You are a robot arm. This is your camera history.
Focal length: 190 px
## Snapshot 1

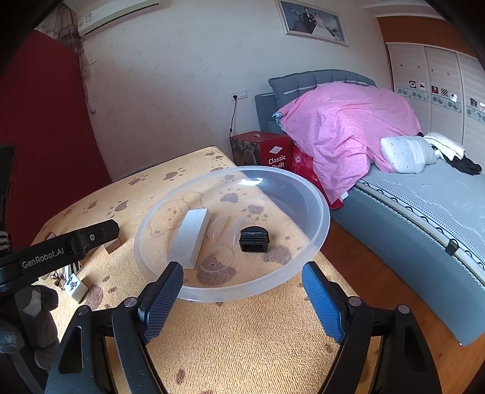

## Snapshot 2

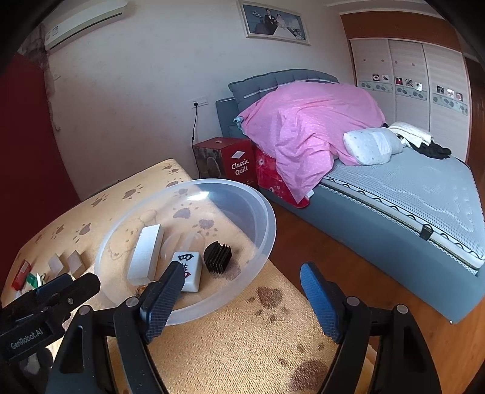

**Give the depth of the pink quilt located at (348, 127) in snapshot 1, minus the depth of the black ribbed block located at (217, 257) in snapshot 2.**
66.8 cm

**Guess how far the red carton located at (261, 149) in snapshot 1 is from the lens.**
129.1 cm

